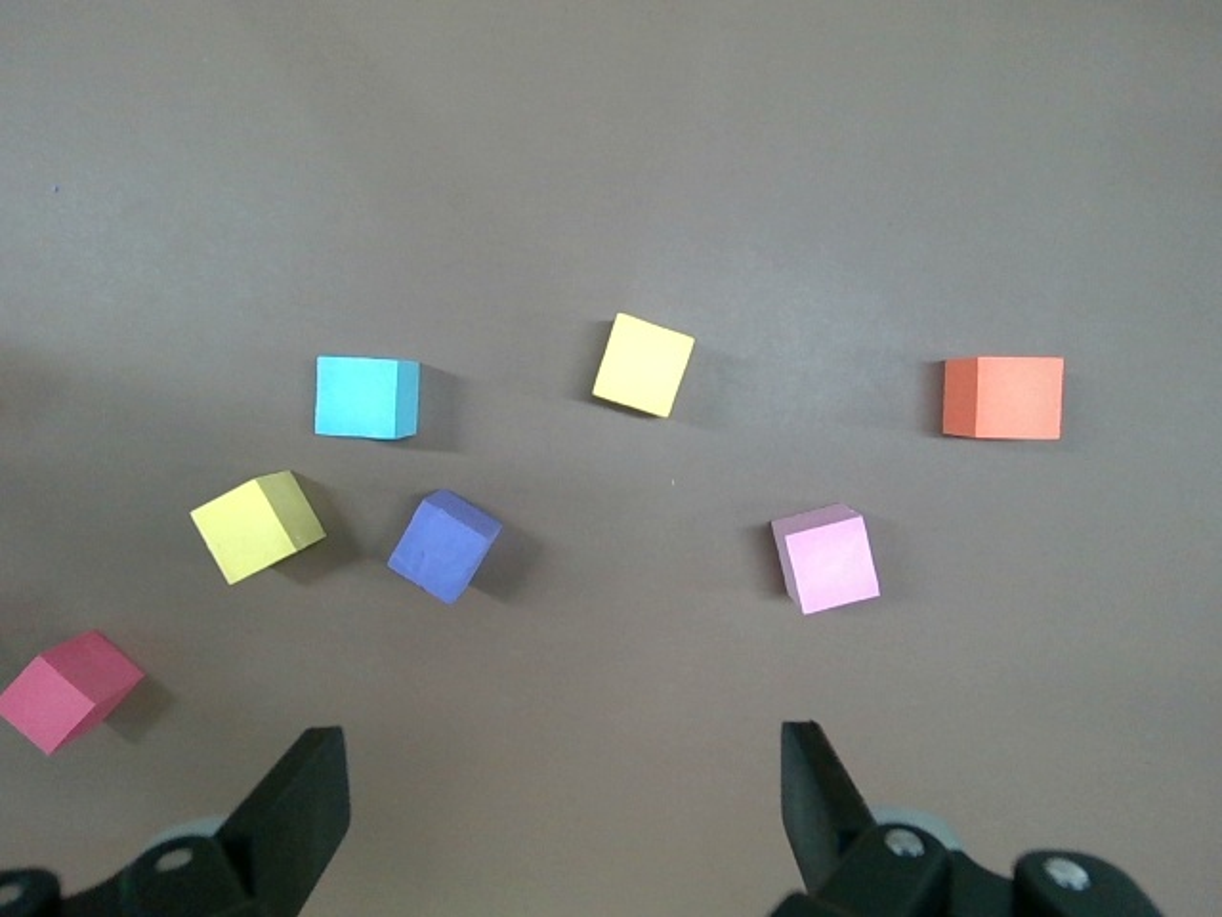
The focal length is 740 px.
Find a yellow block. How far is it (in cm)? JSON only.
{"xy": [256, 524], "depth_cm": 55.8}
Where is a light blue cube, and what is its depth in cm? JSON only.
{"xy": [367, 392], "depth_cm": 54.7}
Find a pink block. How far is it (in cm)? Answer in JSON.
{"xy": [69, 688], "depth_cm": 57.5}
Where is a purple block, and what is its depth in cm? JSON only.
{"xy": [447, 539], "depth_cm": 55.7}
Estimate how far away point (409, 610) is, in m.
0.622
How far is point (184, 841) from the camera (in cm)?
10.4
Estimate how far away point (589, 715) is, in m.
0.625
